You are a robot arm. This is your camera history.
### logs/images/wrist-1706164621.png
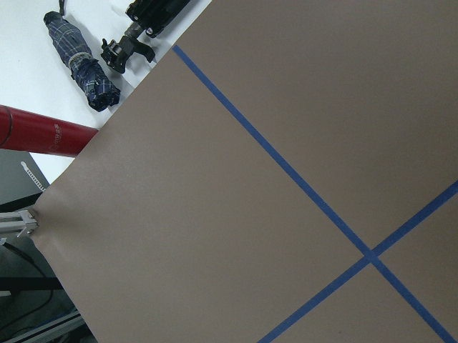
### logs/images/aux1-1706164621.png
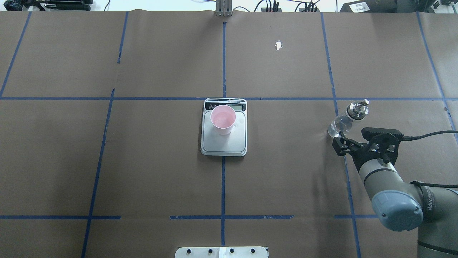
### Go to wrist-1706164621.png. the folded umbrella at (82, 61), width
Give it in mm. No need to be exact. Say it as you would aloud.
Fifty-one millimetres

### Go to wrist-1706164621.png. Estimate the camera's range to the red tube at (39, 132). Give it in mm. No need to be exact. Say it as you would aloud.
Five hundred sixteen millimetres

